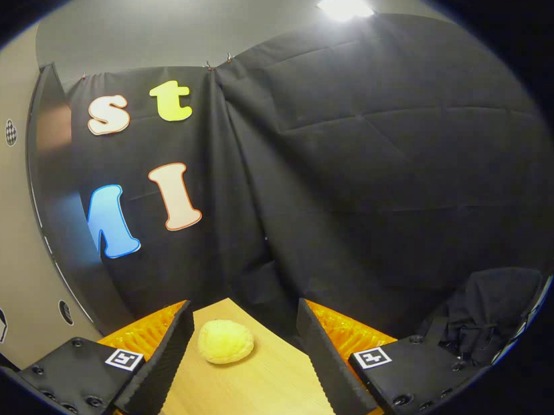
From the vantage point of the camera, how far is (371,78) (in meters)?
0.55

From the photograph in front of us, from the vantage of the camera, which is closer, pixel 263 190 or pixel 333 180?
pixel 333 180

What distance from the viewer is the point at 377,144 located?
1.987 feet

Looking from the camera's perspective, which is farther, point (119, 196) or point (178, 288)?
point (178, 288)

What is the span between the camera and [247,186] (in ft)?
2.98

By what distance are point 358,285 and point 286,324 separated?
51.0cm

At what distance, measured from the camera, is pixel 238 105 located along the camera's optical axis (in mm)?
867

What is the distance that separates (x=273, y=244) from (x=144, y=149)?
712 mm

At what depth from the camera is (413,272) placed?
603mm

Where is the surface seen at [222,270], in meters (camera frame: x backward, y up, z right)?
(-0.925, -0.332, -0.247)

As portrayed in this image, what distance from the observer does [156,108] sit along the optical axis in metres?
0.76

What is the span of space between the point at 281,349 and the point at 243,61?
1.31 metres

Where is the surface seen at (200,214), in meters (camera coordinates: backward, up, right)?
(-0.872, -0.032, -0.328)

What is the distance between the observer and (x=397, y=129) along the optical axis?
55.8 centimetres

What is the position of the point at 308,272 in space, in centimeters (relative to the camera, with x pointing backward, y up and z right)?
(-82.4, -29.5, 13.3)

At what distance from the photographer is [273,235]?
88.2 cm

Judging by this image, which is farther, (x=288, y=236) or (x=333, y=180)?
(x=288, y=236)

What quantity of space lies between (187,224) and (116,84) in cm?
83.4

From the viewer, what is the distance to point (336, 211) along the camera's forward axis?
0.73 m

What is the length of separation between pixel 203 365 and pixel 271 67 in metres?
1.23

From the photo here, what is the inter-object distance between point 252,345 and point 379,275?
50.3 centimetres
